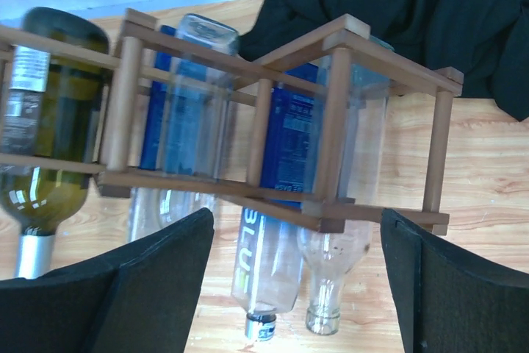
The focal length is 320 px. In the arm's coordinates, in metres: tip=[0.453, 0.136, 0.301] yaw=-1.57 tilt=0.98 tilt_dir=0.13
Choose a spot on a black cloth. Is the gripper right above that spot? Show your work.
Black cloth: pixel (526, 47)
Where the gripper would land: (311, 214)
Offset right in the picture ~ 0.201 m
Offset up in the picture ~ 0.172 m
Picture right, in the arm's axes = (cos(yaw), sin(yaw)) = (cos(-1.57), sin(-1.57)) = (0.001, -1.000)
Picture up, in the arm's axes = (-sin(yaw), cos(yaw)) = (1.000, 0.001)
Move = offset right * picture right + offset up * picture up = 0.201 * (0.001, -1.000) + 0.172 * (1.000, 0.001) = (0.172, -0.201) m
New position = tip + move = (0.453, 0.136) + (0.172, -0.201) = (0.625, -0.065) m
Length of the move = sqrt(0.172**2 + (-0.201)**2) = 0.265 m
Lined up (within 0.02 m)? 0.265 >= 0.02, so no
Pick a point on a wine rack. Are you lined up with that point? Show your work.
Wine rack: pixel (338, 40)
Where the gripper would land: (311, 214)
Offset right in the picture ~ 0.018 m
Offset up in the picture ~ 0.105 m
Picture right, in the arm's axes = (cos(yaw), sin(yaw)) = (cos(-1.57), sin(-1.57)) = (0.001, -1.000)
Picture up, in the arm's axes = (-sin(yaw), cos(yaw)) = (1.000, 0.001)
Move = offset right * picture right + offset up * picture up = 0.018 * (0.001, -1.000) + 0.105 * (1.000, 0.001) = (0.105, -0.018) m
New position = tip + move = (0.453, 0.136) + (0.105, -0.018) = (0.558, 0.118) m
Length of the move = sqrt(0.105**2 + (-0.018)**2) = 0.107 m
Lined up (within 0.02 m)? 0.107 >= 0.02, so no
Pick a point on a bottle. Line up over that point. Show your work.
Bottle: pixel (57, 84)
Where the gripper would land: (311, 214)
Offset right in the picture ~ -0.259 m
Offset up in the picture ~ 0.122 m
Picture right, in the arm's axes = (cos(yaw), sin(yaw)) = (cos(-1.57), sin(-1.57)) = (0.001, -1.000)
Picture up, in the arm's axes = (-sin(yaw), cos(yaw)) = (1.000, 0.001)
Move = offset right * picture right + offset up * picture up = -0.259 * (0.001, -1.000) + 0.122 * (1.000, 0.001) = (0.122, 0.259) m
New position = tip + move = (0.453, 0.136) + (0.122, 0.259) = (0.575, 0.395) m
Length of the move = sqrt(0.122**2 + 0.259**2) = 0.286 m
Already lined up (within 0.02 m)? 0.286 >= 0.02, so no
